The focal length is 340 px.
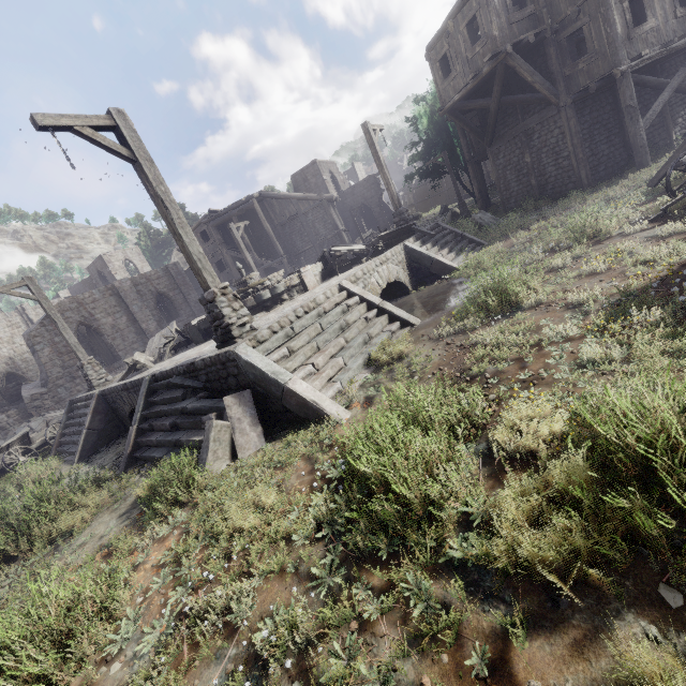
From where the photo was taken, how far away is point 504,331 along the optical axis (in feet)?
19.0

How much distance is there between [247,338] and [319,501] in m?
3.72

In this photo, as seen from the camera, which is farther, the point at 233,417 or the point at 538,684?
the point at 233,417

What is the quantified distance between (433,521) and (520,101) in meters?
19.6

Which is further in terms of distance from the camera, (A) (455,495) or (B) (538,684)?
(A) (455,495)

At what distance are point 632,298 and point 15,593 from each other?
377 inches

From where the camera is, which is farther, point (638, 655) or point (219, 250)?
point (219, 250)

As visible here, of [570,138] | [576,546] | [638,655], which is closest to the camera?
[638,655]

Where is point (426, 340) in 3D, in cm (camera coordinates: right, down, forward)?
(171, -6, 705)

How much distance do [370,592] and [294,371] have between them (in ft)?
14.2

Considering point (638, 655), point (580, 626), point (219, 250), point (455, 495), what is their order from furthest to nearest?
point (219, 250), point (455, 495), point (580, 626), point (638, 655)

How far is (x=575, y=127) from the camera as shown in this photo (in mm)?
14945

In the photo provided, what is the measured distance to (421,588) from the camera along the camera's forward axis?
96.2 inches

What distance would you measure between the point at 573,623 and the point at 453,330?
5.29 metres

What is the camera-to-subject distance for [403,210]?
46.7ft

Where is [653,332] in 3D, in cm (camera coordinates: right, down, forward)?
(358, -12, 396)

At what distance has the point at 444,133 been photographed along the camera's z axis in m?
29.2

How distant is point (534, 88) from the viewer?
15750 mm

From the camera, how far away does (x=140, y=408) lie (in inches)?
324

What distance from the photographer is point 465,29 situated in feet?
49.7

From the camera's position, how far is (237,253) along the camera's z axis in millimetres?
30234

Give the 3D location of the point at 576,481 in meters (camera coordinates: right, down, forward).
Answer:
(1.75, 1.04, 2.58)

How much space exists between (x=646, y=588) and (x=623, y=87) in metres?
17.9
